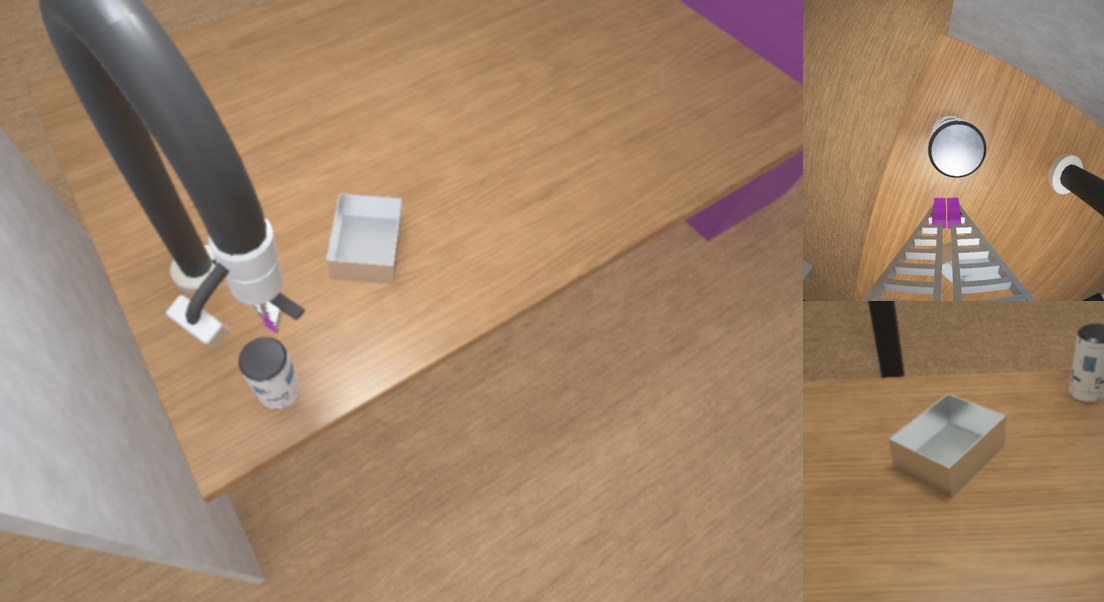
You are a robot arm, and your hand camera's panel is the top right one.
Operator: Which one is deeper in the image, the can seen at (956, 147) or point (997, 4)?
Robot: Point (997, 4).
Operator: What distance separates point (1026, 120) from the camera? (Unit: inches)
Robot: 12.8 inches.
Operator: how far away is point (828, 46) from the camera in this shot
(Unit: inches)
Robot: 36.7 inches.
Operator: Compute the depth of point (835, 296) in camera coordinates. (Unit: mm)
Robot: 1501 millimetres.
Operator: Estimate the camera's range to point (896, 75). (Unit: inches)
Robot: 40.9 inches.
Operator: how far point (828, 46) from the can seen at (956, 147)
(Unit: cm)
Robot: 134.9 centimetres.
